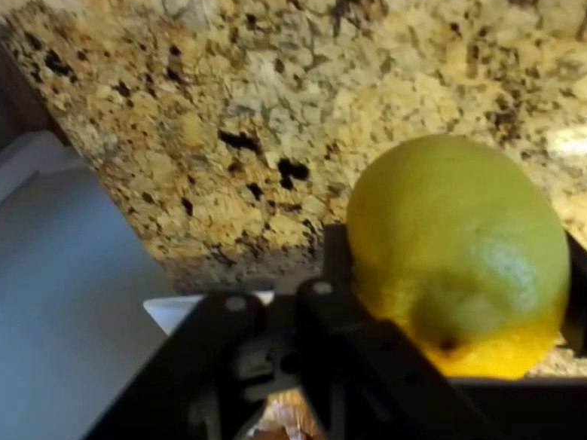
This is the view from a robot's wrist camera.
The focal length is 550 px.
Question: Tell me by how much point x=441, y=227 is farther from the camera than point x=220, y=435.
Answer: 0.9 in.

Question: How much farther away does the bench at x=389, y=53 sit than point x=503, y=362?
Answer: 7.0 in.

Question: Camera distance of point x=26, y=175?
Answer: 74.6 in.

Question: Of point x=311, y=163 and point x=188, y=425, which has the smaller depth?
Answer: Point x=188, y=425.

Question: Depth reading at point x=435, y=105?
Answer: 12.2 in.

